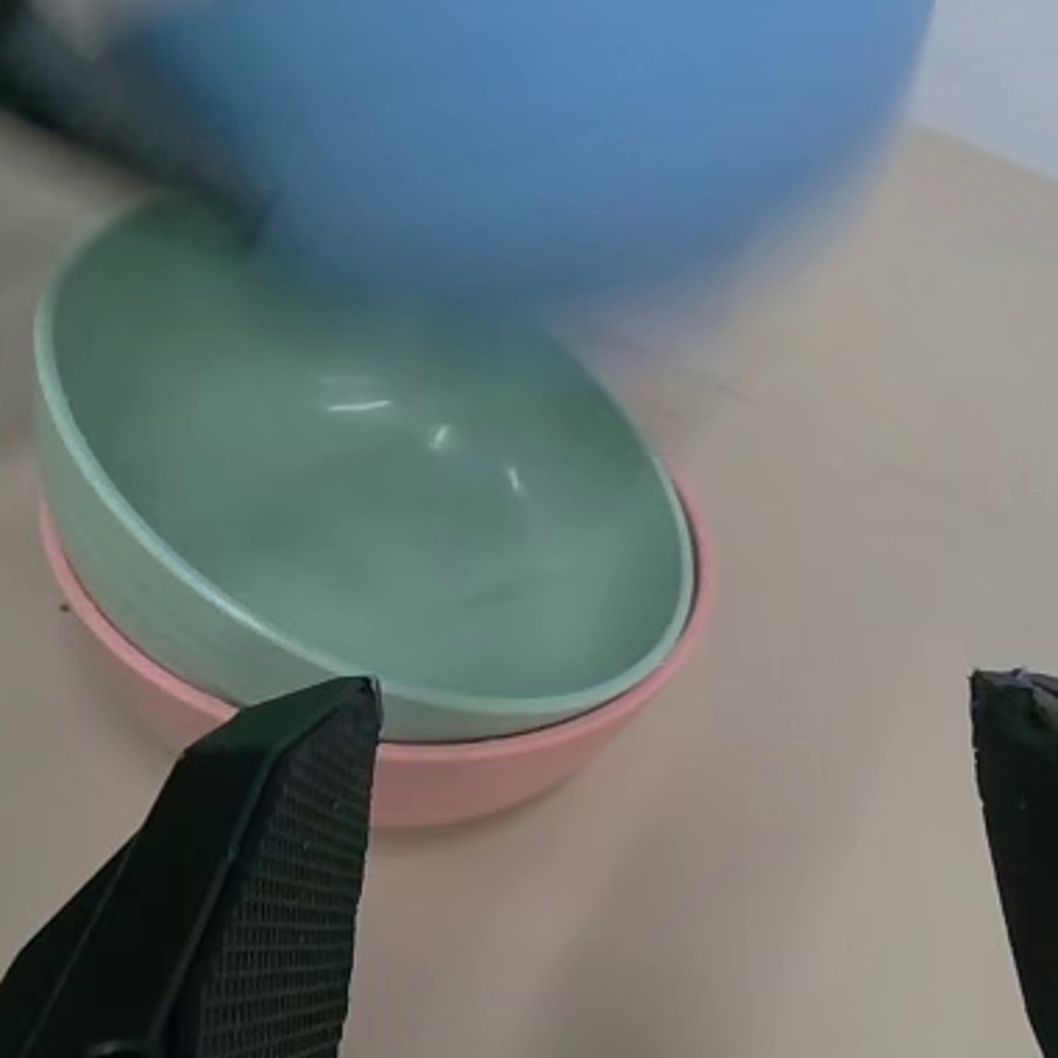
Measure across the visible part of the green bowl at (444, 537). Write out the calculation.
True span ≈ 11.9 cm
Edge pixels: (39, 394), (684, 623)
Apparent span = √((684 − 39)² + (623 − 394)²) = 684 px
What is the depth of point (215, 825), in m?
0.070
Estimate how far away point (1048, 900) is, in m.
0.082
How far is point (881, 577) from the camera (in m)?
0.328
